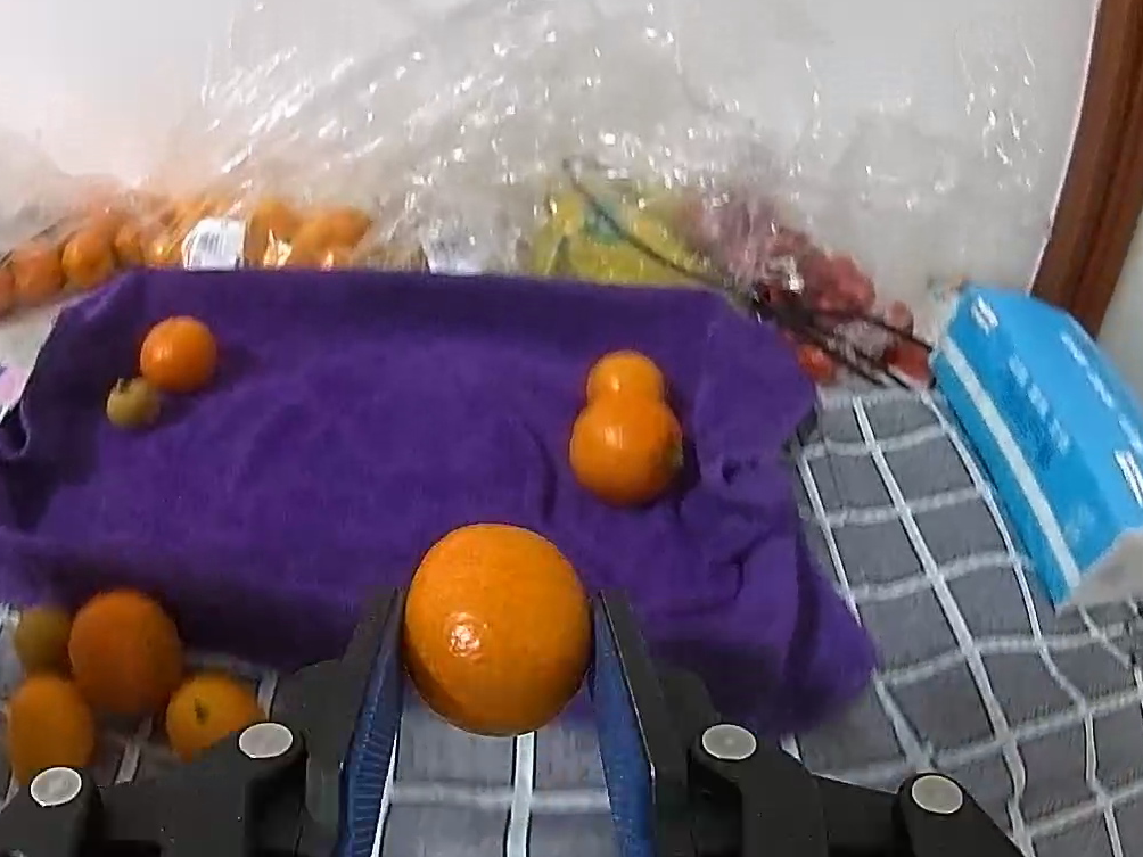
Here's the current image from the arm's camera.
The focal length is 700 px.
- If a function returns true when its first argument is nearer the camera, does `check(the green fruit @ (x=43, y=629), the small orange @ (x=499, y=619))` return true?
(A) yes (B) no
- B
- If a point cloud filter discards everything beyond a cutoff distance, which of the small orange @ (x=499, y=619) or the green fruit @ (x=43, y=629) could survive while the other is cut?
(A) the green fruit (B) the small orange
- B
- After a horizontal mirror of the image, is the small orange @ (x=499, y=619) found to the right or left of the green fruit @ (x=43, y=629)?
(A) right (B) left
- B
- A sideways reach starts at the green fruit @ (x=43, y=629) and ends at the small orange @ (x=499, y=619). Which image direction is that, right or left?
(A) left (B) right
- B
